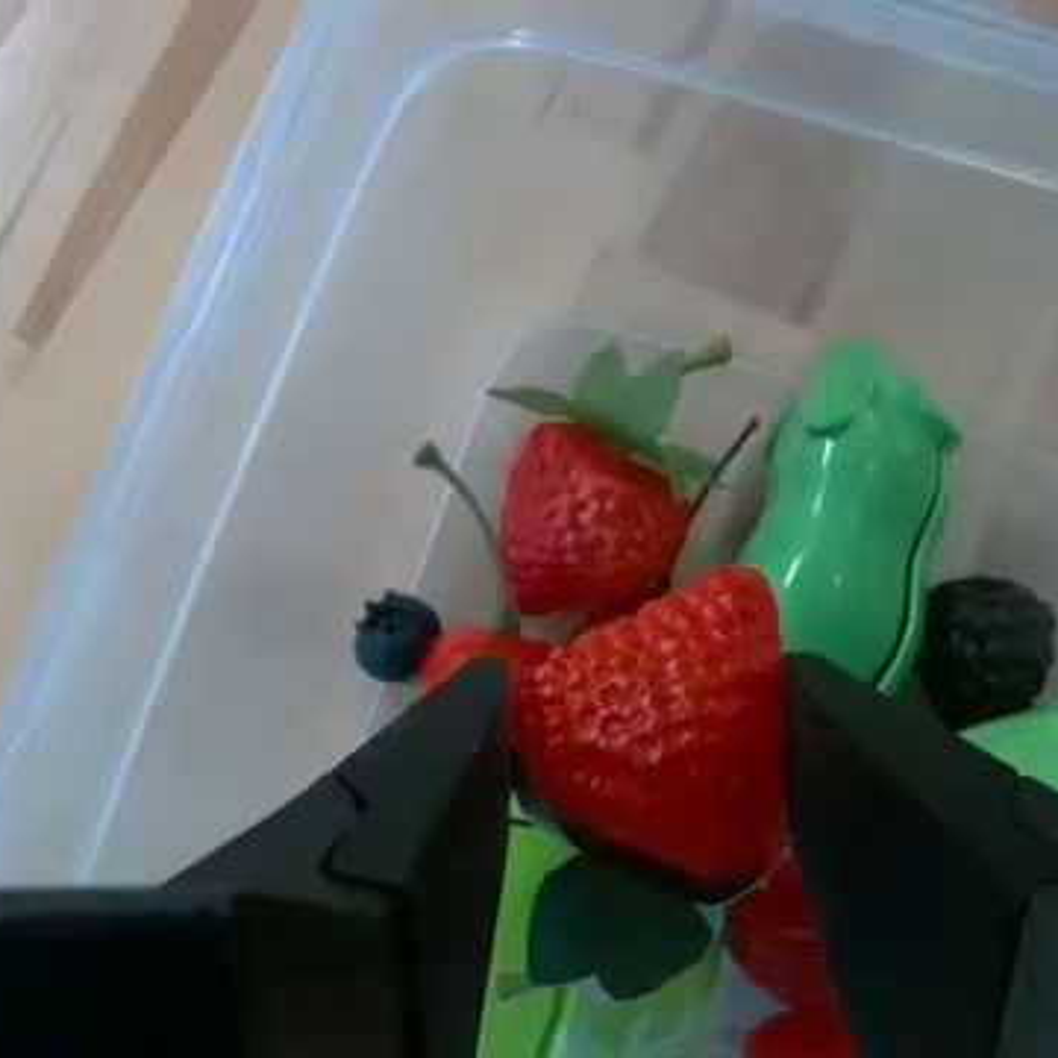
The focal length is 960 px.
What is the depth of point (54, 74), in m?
0.20
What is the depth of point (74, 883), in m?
0.17
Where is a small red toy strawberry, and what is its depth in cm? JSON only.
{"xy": [603, 483], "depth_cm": 14.9}
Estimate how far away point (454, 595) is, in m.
0.17
